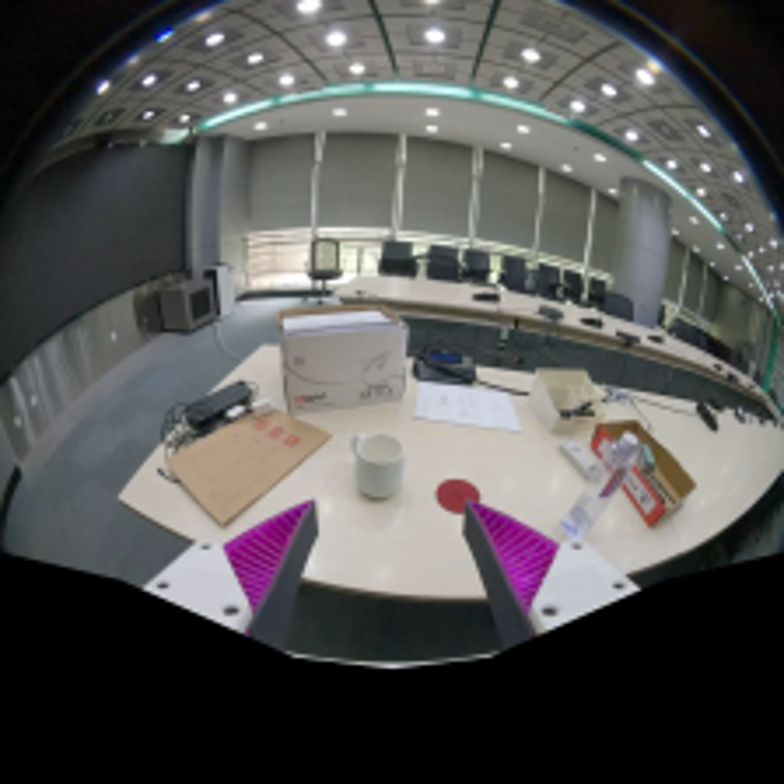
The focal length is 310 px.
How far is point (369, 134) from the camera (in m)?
3.743
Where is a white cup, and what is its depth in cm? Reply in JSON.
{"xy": [379, 463], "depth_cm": 50.6}
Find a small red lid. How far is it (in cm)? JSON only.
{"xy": [456, 495], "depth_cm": 57.4}
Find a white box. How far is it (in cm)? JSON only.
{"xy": [344, 358], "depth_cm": 73.4}
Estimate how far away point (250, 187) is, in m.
3.957
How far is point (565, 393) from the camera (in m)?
0.844
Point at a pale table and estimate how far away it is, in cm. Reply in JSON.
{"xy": [351, 509], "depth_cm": 53.1}
